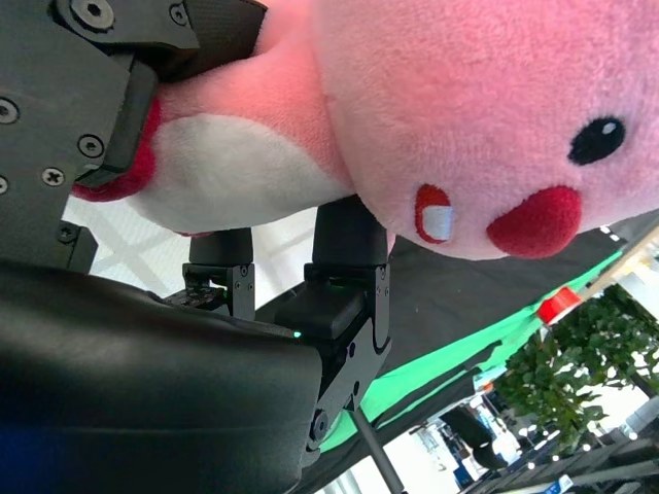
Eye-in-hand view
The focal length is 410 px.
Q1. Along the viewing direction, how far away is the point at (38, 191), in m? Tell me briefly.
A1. The distance between the lens and the point at (38, 191) is 0.058 m.

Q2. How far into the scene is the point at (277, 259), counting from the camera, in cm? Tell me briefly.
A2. The point at (277, 259) is at a depth of 41.0 cm.

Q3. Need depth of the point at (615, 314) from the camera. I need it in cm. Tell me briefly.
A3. In camera coordinates, the point at (615, 314) has a depth of 306.7 cm.

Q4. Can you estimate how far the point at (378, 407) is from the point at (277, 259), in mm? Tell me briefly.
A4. The point at (277, 259) and the point at (378, 407) sit about 576 mm from each other.

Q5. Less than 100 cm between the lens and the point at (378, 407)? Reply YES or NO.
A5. YES.

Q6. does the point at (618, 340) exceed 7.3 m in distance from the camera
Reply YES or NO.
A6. NO.

